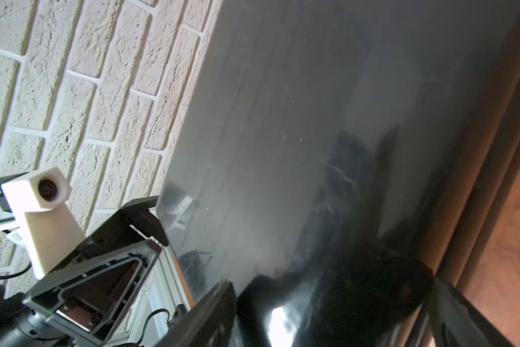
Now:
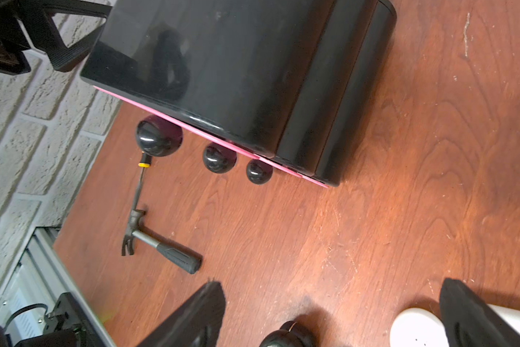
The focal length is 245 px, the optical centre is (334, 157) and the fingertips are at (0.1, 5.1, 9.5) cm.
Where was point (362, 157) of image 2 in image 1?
[480, 276]
